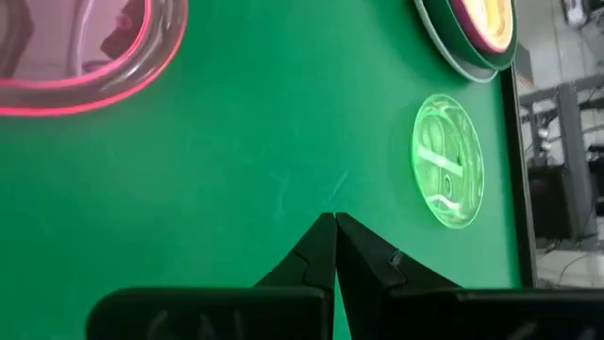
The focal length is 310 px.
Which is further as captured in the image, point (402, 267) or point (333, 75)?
point (333, 75)

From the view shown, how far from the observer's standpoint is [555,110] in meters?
2.34

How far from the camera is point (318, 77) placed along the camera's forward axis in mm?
260

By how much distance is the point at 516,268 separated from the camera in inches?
18.24

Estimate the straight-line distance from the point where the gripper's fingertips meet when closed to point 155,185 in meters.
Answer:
0.12

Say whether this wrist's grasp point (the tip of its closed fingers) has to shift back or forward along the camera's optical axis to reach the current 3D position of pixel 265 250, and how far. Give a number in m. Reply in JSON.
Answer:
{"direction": "forward", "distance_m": 0.103}

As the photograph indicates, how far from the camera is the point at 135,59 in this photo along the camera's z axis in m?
0.17

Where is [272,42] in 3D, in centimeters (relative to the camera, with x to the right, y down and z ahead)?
(-2.5, -9.7, 23.5)

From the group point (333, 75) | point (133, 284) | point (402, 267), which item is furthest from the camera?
point (333, 75)

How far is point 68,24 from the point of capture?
0.15 meters

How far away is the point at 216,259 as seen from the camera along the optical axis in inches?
7.52

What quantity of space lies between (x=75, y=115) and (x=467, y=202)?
1.298 feet

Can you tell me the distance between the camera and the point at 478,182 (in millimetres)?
399

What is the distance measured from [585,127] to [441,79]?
2.90 metres

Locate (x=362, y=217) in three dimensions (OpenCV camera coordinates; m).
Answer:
(0.052, 0.043, 0.274)

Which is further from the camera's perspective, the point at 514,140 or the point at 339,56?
the point at 514,140

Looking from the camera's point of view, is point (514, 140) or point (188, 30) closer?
point (188, 30)

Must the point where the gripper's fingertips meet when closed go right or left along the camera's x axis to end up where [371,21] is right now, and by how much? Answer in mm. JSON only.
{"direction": "right", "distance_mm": 57}

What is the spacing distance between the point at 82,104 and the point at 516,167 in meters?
0.56

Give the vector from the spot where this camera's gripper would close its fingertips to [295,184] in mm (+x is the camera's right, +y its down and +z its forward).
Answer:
(-18, -7, 125)

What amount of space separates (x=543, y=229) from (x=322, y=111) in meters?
2.32

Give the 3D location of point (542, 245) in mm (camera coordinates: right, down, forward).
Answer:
(1577, 501, 2016)

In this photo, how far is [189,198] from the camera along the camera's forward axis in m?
0.18

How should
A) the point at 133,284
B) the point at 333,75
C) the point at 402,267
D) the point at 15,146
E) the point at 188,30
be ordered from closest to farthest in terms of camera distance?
the point at 402,267
the point at 15,146
the point at 133,284
the point at 188,30
the point at 333,75

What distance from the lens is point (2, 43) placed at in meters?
0.14

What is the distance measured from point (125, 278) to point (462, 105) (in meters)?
0.43

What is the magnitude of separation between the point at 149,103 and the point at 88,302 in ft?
0.36
